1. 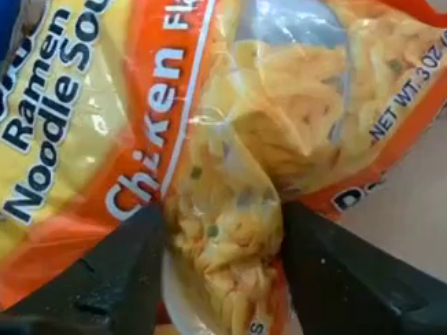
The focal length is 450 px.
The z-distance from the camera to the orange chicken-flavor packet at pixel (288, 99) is 3.6 inches.
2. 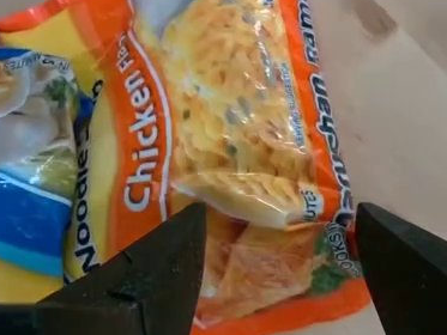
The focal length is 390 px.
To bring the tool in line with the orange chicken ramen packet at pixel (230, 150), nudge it left.
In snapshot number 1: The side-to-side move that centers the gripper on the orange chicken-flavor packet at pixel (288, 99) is 0.4 inches to the right.
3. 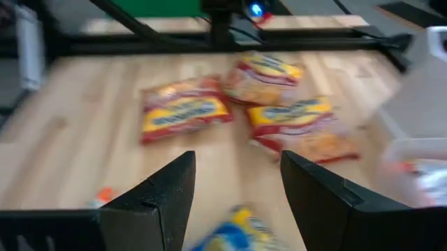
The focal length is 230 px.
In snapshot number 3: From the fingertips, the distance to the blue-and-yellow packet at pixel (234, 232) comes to 5.6 inches.
